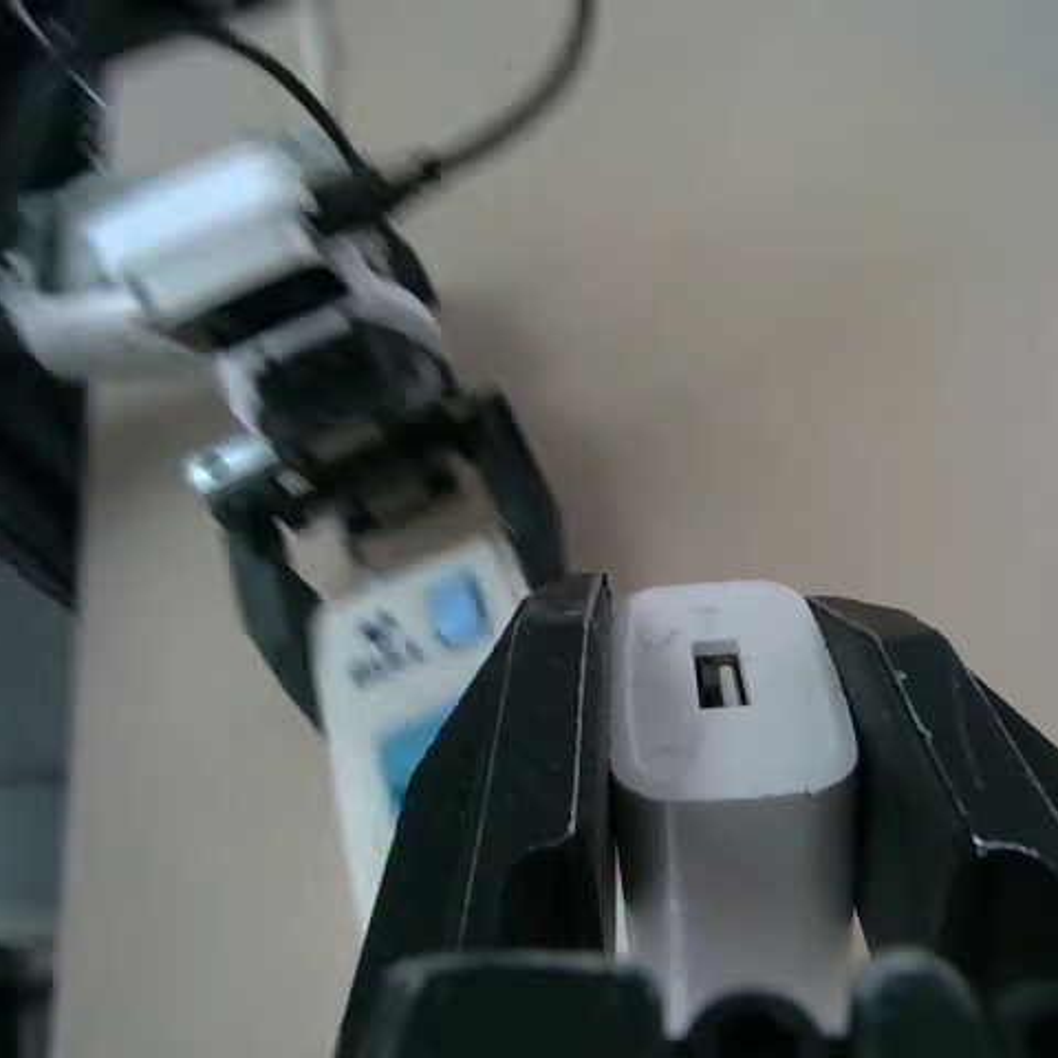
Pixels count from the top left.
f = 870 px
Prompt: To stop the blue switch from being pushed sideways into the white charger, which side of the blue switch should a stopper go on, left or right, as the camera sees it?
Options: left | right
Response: right

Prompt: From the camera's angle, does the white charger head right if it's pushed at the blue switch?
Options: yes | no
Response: no

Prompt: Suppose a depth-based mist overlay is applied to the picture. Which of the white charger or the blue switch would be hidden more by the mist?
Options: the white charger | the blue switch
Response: the blue switch

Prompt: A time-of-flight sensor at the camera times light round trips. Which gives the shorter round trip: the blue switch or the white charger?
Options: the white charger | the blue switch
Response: the white charger

